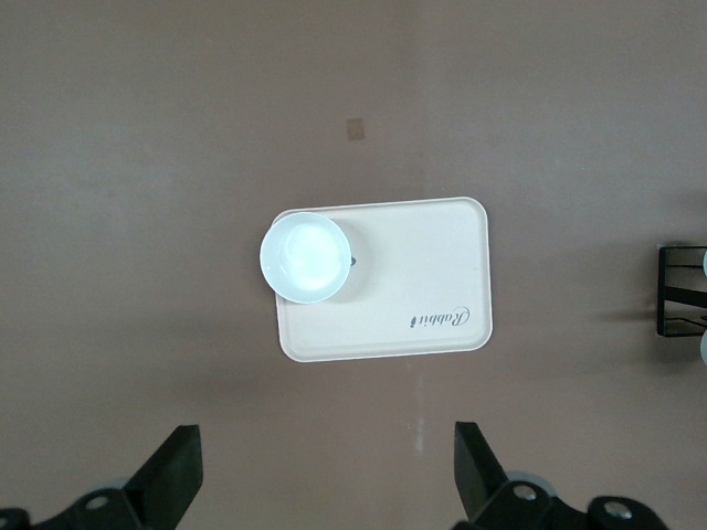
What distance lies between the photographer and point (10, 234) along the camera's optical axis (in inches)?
24.06

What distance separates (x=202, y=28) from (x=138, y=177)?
0.736ft

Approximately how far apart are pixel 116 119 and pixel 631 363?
81.8cm

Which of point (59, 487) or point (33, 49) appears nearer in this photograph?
point (33, 49)

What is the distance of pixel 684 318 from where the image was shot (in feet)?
1.99

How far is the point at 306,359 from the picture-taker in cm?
62.3

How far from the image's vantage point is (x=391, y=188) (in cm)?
60.2

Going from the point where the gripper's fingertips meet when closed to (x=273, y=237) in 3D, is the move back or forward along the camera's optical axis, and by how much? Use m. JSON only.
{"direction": "forward", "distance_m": 0.400}

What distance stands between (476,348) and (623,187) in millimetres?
308

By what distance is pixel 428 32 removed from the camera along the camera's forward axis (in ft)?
1.91

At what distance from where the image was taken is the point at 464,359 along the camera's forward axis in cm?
62.3

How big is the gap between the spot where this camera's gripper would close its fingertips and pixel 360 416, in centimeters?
49.2

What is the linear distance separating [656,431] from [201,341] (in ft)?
2.25

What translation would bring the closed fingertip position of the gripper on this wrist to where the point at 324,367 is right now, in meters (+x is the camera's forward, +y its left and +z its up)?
(0.461, 0.037, -0.080)

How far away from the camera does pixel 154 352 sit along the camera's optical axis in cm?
62.5

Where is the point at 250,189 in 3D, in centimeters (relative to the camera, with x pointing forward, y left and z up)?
(60.3, 15.1, 11.3)

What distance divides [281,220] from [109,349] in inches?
12.95

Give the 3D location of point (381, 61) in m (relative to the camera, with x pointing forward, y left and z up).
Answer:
(0.586, -0.034, 0.287)

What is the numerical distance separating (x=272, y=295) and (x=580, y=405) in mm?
481

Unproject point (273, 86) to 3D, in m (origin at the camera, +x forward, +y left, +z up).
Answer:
(0.590, 0.116, 0.254)

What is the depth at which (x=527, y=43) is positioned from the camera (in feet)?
1.91

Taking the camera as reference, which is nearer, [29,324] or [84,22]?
[84,22]

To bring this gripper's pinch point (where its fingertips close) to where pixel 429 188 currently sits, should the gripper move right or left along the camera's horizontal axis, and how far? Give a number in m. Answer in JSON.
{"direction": "right", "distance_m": 0.112}

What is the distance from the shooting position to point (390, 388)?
2.058ft
